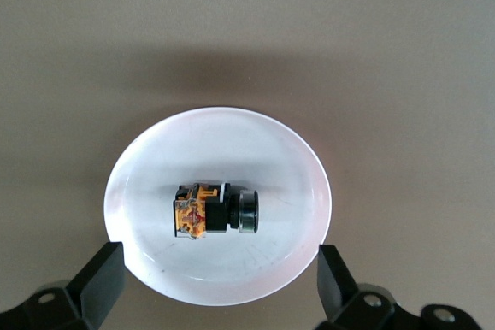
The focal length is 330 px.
Suppose you drive the end effector forward by 2 inches. Would you still come up short of the plate at (x=295, y=174)?
Options: No | Yes
Yes
Relative to the TCP, is the plate at (x=295, y=174) off to the right?
Options: No | Yes
Yes
How much space is there between your fingertips and the switch at (x=213, y=209)?
Options: 11.5 inches | 6.4 inches | 3.6 inches
3.6 inches
Based on the hand-eye camera, up or down to aim at the plate at (x=295, y=174)?
Options: up | down
up
